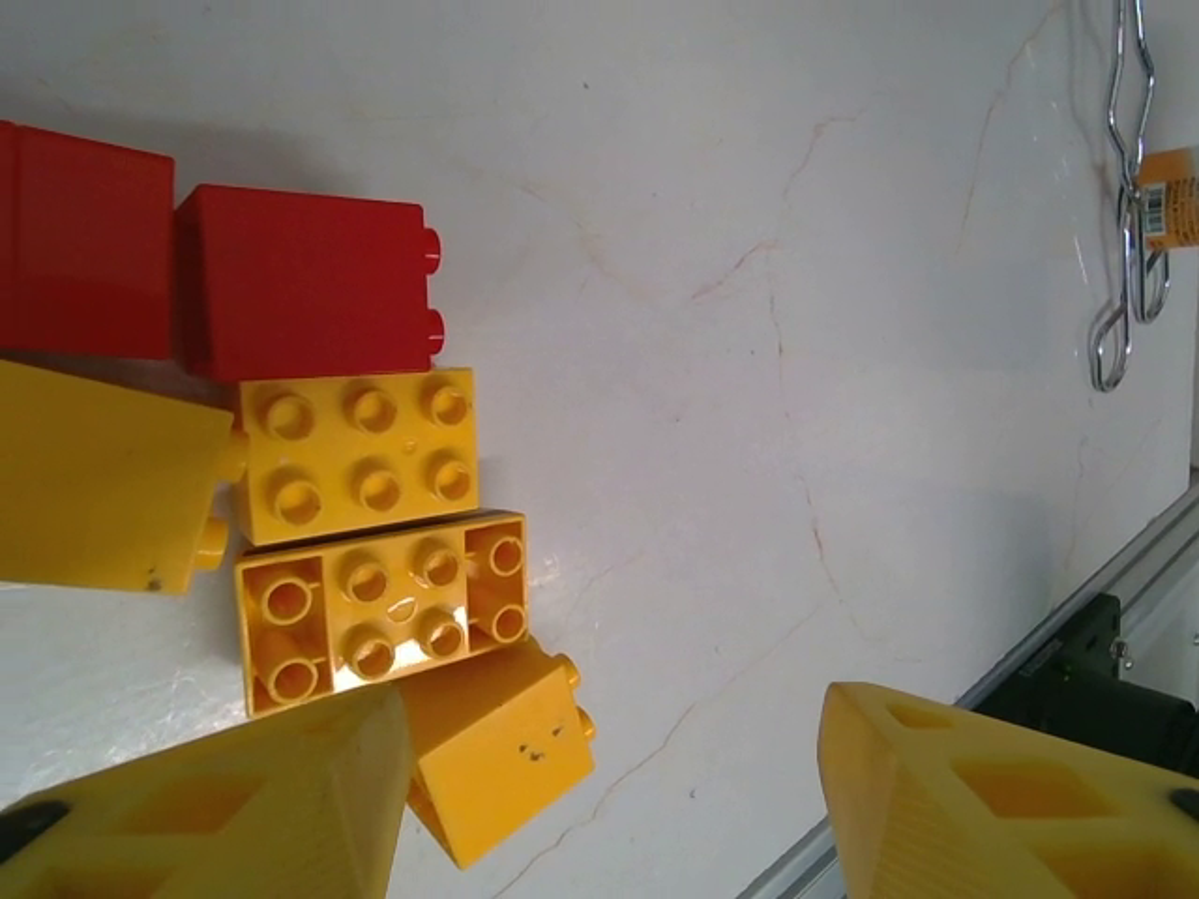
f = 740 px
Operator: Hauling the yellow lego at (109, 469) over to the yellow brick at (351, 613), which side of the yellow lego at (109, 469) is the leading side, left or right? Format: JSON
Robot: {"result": "right"}
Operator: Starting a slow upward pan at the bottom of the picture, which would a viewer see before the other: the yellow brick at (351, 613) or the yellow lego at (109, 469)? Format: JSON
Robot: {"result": "the yellow brick"}
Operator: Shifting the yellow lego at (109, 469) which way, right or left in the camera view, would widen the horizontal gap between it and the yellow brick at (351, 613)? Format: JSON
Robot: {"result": "left"}
